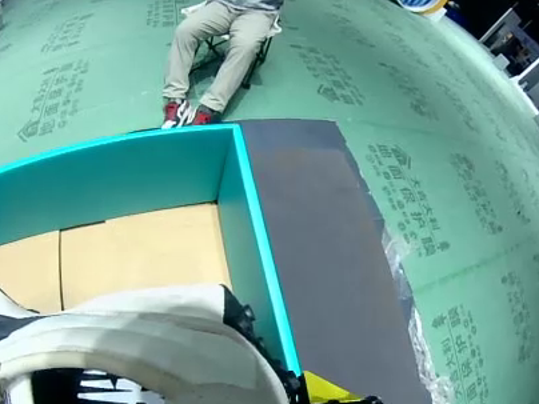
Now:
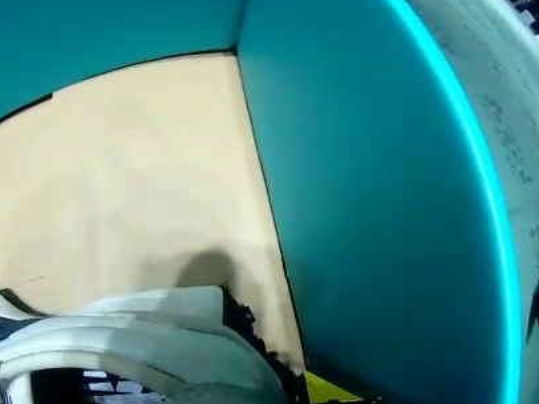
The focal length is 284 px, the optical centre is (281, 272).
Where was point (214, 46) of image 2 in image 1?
[204, 199]
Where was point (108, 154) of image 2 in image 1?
[146, 268]
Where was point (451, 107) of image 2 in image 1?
[270, 296]
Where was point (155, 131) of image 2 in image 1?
[172, 256]
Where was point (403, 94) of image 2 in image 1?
[263, 286]
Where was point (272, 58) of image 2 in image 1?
[233, 231]
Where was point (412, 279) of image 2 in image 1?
[271, 342]
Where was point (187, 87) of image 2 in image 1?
[189, 227]
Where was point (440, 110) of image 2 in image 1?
[269, 296]
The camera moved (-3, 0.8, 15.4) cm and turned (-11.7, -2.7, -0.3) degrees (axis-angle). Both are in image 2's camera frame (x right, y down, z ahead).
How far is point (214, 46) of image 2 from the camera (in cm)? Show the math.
Match in image 1: (204, 199)
Lens distortion: too large to triangulate
Depth: about 15.4 cm
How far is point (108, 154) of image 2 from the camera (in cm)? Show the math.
Match in image 1: (146, 268)
Lens distortion: too large to triangulate
Depth: about 14.2 cm
